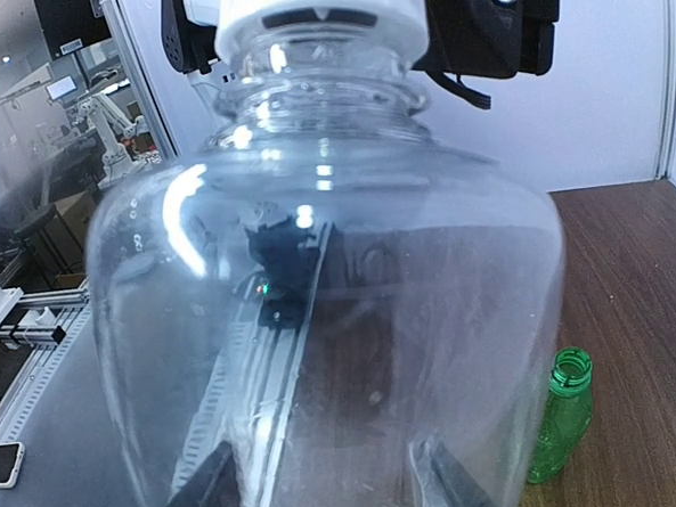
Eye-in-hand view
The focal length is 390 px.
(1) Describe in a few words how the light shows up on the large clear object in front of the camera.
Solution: Bright, glossy reflections
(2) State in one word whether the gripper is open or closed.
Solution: Open
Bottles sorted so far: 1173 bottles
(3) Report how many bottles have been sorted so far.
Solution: 1173 bottles
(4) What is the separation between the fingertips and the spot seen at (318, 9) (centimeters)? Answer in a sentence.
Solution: Distance is 9.9 centimetres.
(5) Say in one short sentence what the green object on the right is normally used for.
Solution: It is normally used for holding liquids such as drinks.
